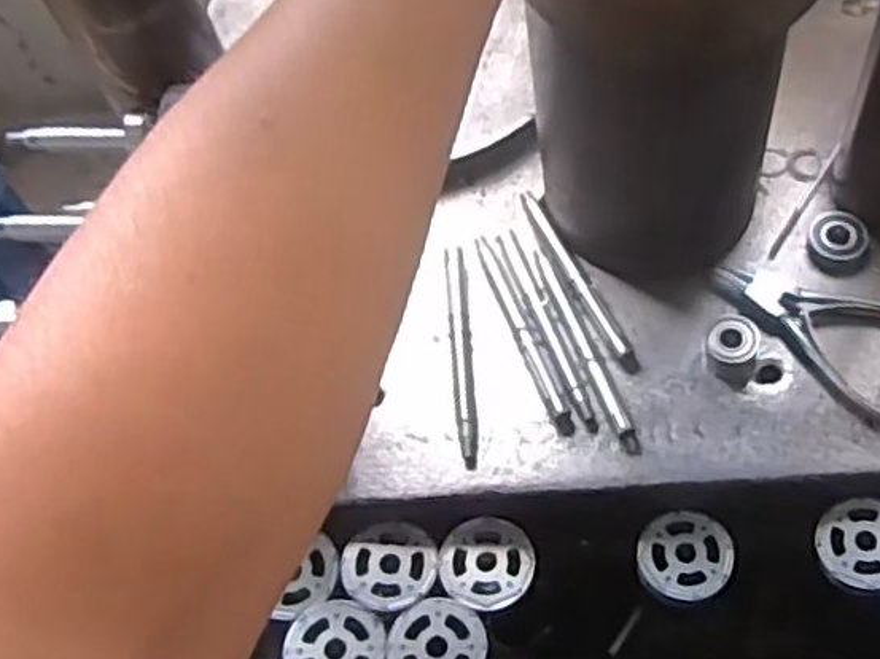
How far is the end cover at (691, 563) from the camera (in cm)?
54.1
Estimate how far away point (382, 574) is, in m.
0.533
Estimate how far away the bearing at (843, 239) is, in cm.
58.7
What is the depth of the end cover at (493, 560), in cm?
54.3
